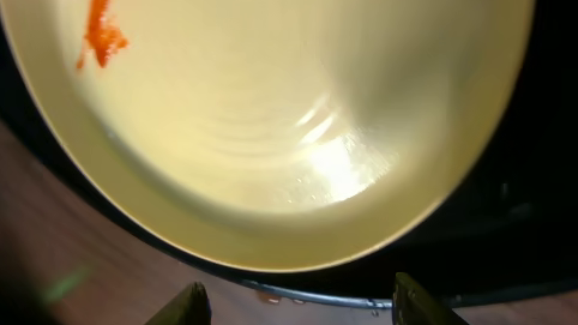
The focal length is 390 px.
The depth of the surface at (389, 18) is 4.6 inches.
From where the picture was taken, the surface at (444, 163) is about 4.9 inches away.
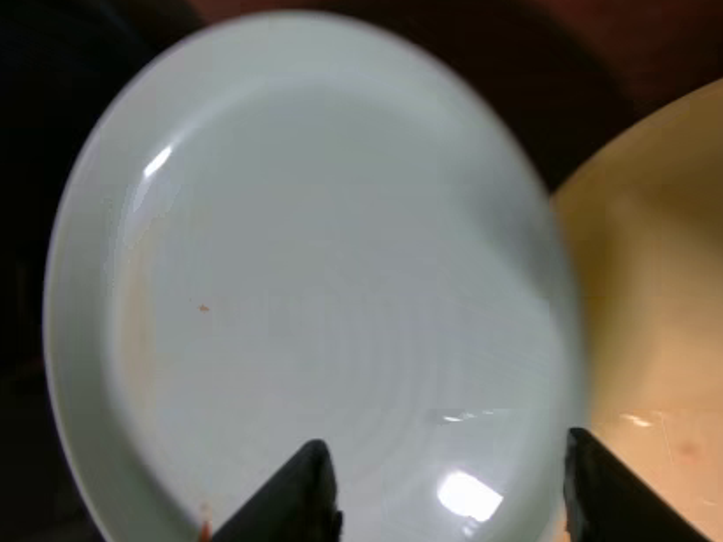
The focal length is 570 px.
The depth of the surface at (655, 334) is 5.5 inches.
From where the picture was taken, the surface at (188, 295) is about 8.5 inches away.
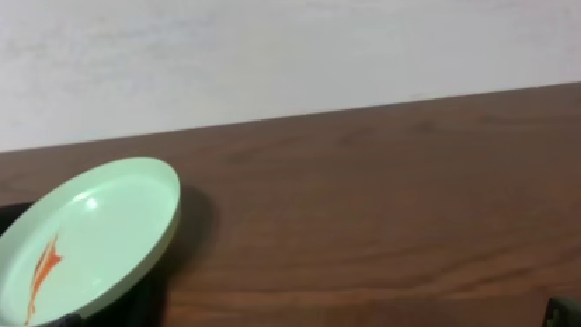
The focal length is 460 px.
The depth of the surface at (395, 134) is 20.8 inches.
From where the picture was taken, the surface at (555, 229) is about 13.7 inches away.
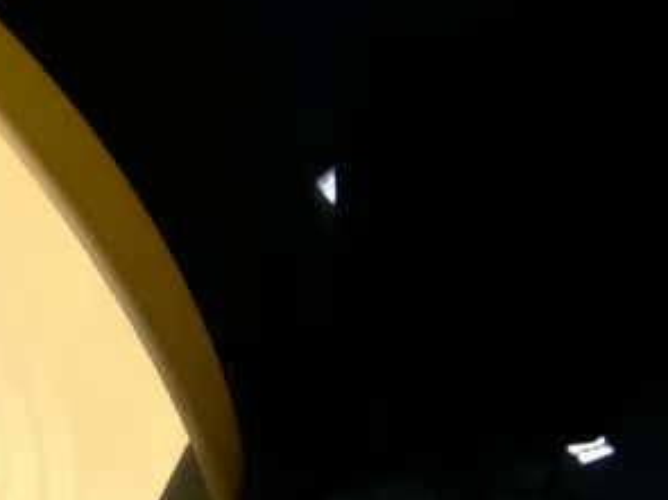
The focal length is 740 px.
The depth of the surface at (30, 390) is 4.0 inches.
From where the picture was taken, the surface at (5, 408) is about 4.1 inches away.
